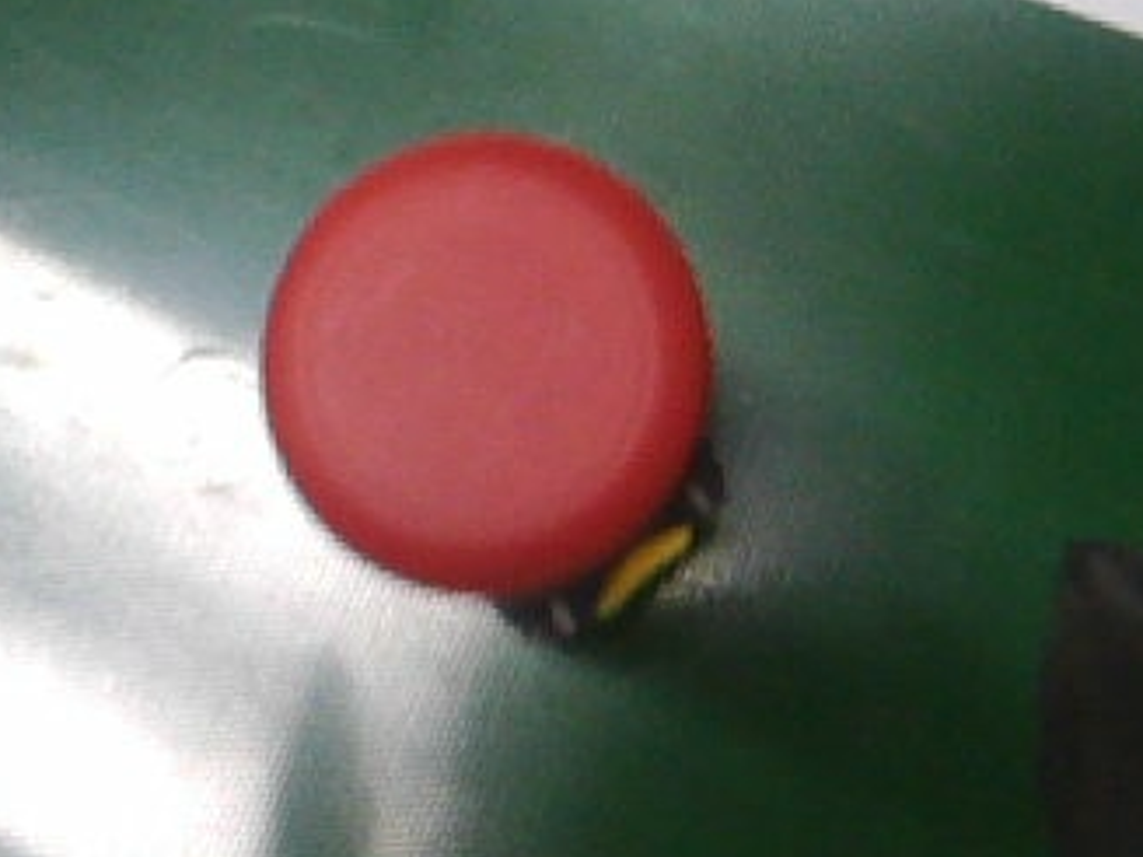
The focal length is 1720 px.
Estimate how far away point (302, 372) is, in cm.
12.3
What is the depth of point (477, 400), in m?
0.120
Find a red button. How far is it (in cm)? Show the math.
Pixel: (484, 341)
Opposite edges: (489, 134), (489, 592)
Span in pixels = 592 − 134 = 458 px
True span ≈ 3.3 cm
Depth = focal length × true span / span in pixels = 1720 × 3.3 / 458 = 12.4 cm
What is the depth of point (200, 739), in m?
0.210
